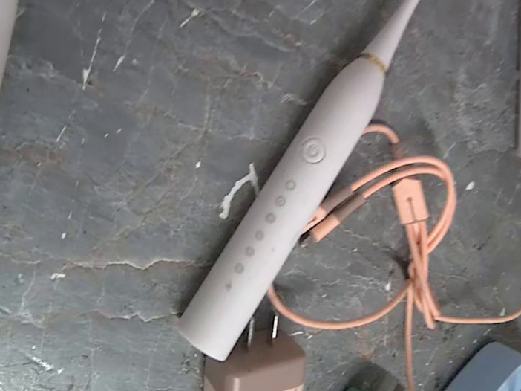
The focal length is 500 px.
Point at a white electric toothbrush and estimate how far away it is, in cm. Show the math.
Location: (224, 304)
Edges: (309, 116), (354, 145)
Apparent span = √((354 − 309)² + (145 − 116)²) = 54 px
True span ≈ 2.3 cm
Depth = focal length × true span ÷ apparent span = 500 × 2.3 ÷ 54 = 21.3 cm
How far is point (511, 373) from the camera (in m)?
0.324
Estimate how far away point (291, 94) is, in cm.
22.0
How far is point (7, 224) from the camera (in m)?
0.172
